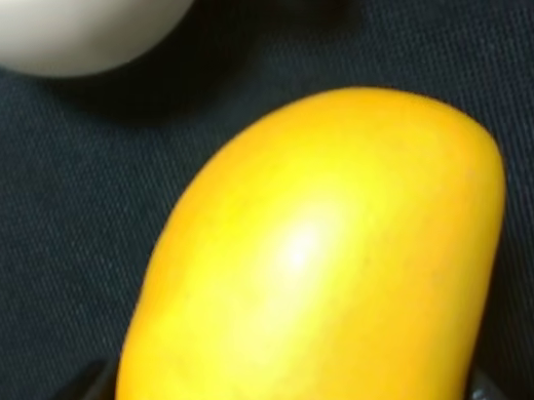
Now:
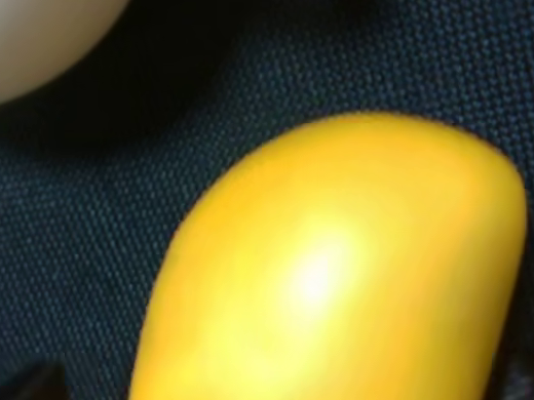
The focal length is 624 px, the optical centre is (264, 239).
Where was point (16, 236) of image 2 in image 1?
[100, 178]
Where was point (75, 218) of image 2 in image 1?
[142, 164]
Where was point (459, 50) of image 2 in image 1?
[401, 42]
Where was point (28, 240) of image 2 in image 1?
[108, 181]
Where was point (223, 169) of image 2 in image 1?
[245, 126]
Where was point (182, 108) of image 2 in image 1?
[218, 84]
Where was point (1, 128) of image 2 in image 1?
[94, 101]
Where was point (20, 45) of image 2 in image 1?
[132, 25]
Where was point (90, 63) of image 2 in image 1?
[157, 55]
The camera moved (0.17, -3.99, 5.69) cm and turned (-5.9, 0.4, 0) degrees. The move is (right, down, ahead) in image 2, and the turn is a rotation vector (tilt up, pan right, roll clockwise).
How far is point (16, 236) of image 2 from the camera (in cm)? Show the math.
Same point in image 1: (100, 178)
Lens distortion: small
Without the rotation = (100, 178) rotated by (5.9, -0.4, 0) degrees = (93, 112)
Parallax in y = 112 - 236 = -124 px
Pixels from centre = 112 - 239 = -127 px
Depth = (focal length * move down - pixels from centre * move ahead) / parallax = (624 * (-3.99) - (-127) * 5.69) / (-124) = (-2489.76 - (-722.63)) / (-124) = -1767.13 / (-124) = 14.3 cm
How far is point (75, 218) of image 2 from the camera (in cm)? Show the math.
Same point in image 1: (142, 164)
Lens distortion: small
Without the rotation = (142, 164) rotated by (5.9, -0.4, 0) degrees = (135, 98)
Parallax in y = 98 - 218 = -120 px
Pixels from centre = 98 - 239 = -141 px
Depth = (focal length * move down - pixels from centre * move ahead) / parallax = (624 * (-3.99) - (-141) * 5.69) / (-120) = (-2489.76 - (-802.29)) / (-120) = -1687.47 / (-120) = 14.1 cm
